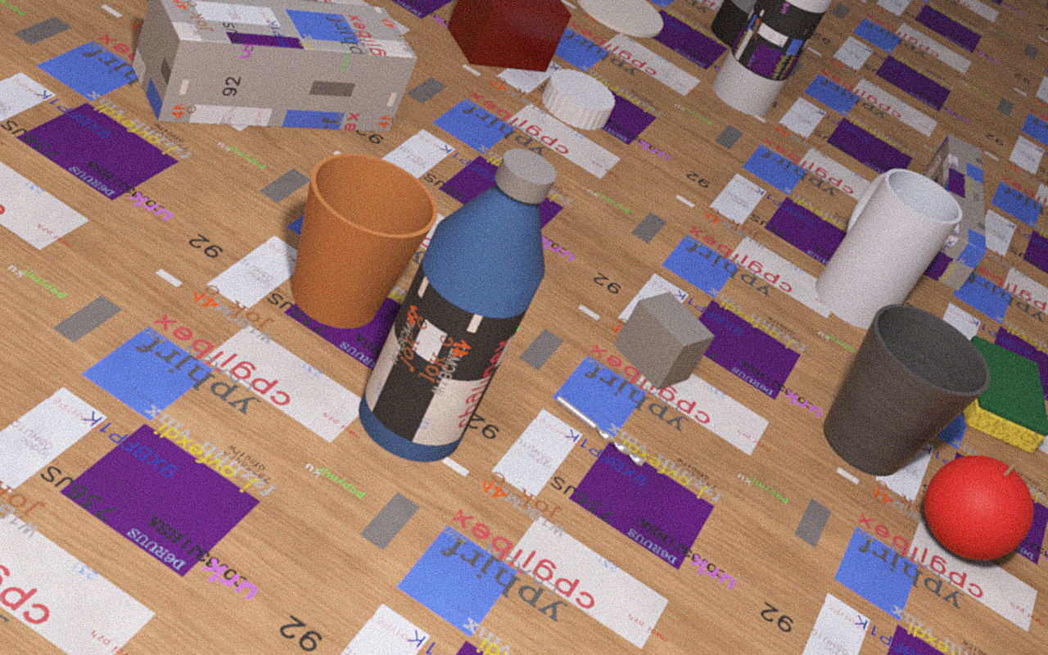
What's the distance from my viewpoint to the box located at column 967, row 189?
52.6 inches

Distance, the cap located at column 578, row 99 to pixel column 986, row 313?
15.6 inches

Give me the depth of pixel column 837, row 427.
40.6 inches

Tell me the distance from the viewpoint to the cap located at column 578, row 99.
48.8 inches

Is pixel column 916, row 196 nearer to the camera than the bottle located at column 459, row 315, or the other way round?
The bottle located at column 459, row 315

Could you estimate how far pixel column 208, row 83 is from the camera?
40.2 inches

